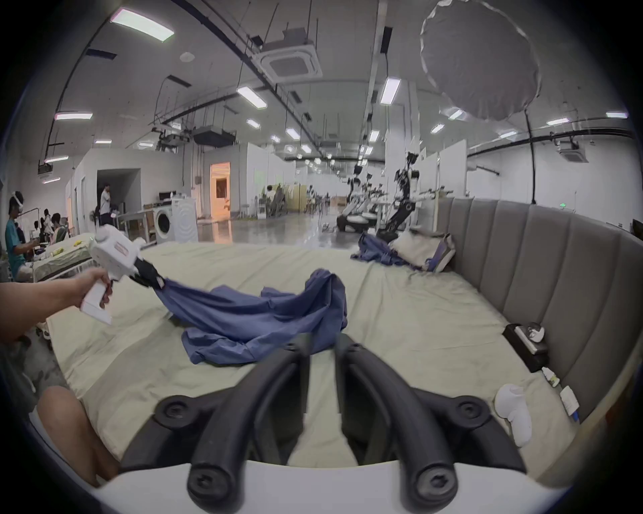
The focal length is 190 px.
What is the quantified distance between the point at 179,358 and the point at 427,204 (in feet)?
13.331

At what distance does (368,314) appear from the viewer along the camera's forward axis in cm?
47.1

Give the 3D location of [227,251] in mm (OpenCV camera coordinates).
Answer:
(-527, -32, 985)

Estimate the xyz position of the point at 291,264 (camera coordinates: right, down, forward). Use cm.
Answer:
(-13.1, 3.2, 82.1)

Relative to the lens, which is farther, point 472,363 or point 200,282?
point 200,282

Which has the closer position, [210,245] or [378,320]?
[378,320]

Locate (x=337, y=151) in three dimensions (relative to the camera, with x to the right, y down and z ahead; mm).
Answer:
(669, -4422, 7200)

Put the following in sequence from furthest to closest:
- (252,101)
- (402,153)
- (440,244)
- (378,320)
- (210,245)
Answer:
(402,153)
(252,101)
(210,245)
(440,244)
(378,320)

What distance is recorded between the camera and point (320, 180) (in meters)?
6.971

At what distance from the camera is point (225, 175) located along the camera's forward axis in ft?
20.994

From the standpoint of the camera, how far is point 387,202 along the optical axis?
138.84 inches

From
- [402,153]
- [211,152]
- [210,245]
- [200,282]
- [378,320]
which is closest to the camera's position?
[378,320]

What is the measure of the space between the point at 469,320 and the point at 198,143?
8.630m

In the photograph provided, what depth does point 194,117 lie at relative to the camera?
199.87 inches

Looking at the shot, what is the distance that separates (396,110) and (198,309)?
23.509ft

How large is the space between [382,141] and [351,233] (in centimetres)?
488.2

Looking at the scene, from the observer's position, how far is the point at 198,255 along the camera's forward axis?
35.19 inches

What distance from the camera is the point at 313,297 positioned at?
37.0 centimetres

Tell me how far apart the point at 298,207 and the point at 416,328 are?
7076 mm

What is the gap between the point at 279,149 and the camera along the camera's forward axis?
275.23 inches

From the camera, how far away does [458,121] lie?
4918 millimetres

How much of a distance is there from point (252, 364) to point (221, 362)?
0.059m

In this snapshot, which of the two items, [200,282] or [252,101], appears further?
[252,101]
